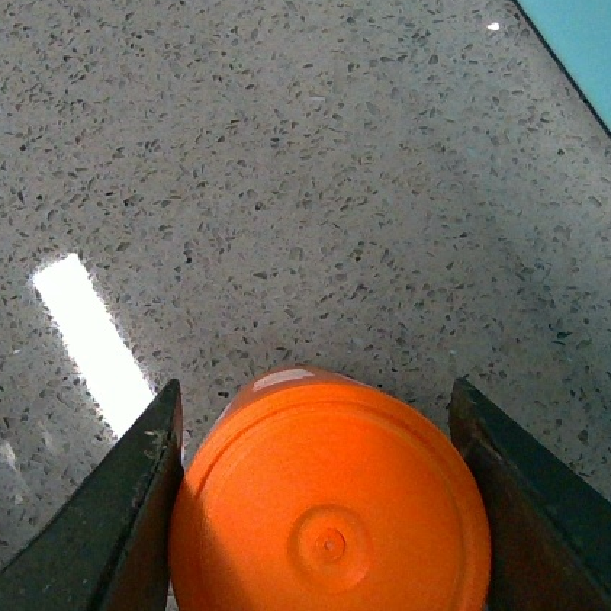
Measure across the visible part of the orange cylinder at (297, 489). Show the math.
Physical span ≈ 4.2 cm
Opposite edges: (180, 489), (478, 489)
Apparent span = 478 - 180 = 298 px
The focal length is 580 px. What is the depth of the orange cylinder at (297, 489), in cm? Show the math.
Distance = focal length × physical span / apparent span = 580 × 4.2 / 298 = 8.2 cm
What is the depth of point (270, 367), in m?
0.164
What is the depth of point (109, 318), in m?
0.168
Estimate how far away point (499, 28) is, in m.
0.178
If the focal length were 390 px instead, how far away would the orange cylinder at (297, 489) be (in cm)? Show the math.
Distance = focal length × physical span / apparent span = 390 × 4.2 / 298 = 5.5 cm
